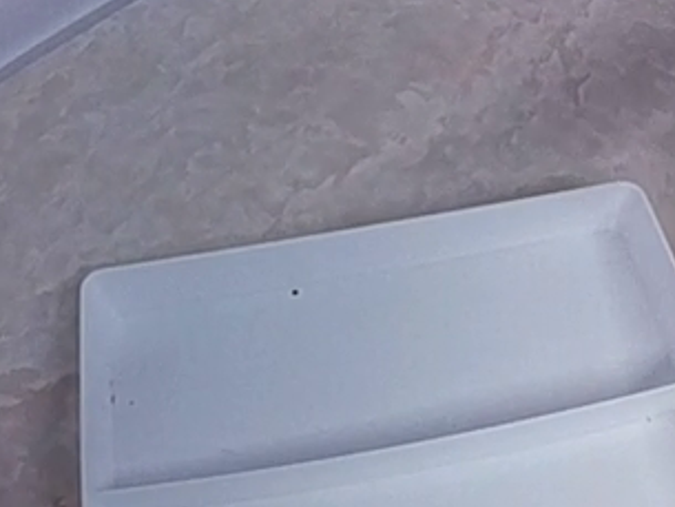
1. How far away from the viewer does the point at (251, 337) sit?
about 360 millimeters
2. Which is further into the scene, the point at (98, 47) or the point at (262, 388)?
the point at (98, 47)
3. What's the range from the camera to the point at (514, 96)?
about 438 millimeters
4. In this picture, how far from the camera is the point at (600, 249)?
about 373 millimeters
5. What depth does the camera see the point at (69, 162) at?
about 429 millimeters
